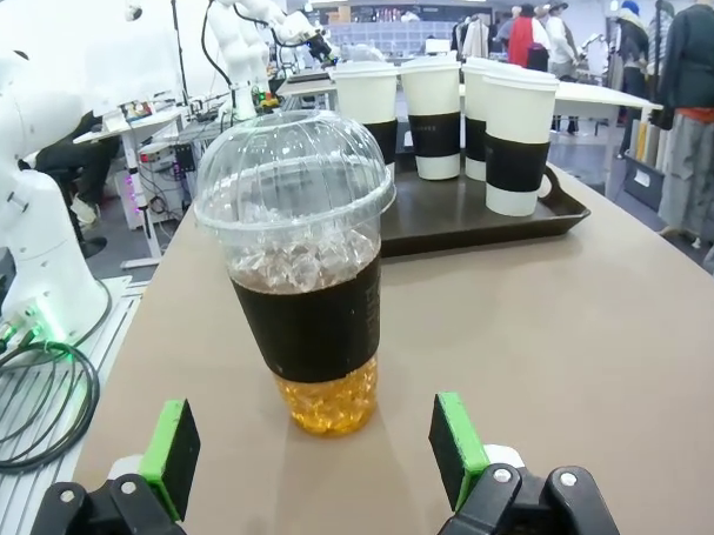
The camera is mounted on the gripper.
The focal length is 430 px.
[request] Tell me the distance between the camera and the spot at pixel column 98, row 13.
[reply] The depth is 1.80 meters.
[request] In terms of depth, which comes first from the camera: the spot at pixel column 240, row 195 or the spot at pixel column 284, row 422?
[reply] The spot at pixel column 240, row 195 is nearer.
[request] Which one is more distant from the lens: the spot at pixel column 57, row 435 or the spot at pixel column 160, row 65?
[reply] The spot at pixel column 160, row 65, by depth.
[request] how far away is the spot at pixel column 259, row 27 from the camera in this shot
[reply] Depth: 2.07 meters.
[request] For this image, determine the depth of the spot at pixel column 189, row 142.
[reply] Approximately 2.17 meters.
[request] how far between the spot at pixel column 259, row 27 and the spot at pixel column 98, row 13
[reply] Close to 0.98 meters.
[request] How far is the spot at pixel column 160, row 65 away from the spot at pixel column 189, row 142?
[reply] Straight line: 0.48 meters.
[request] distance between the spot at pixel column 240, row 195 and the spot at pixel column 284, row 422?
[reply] It comes to 0.16 meters.
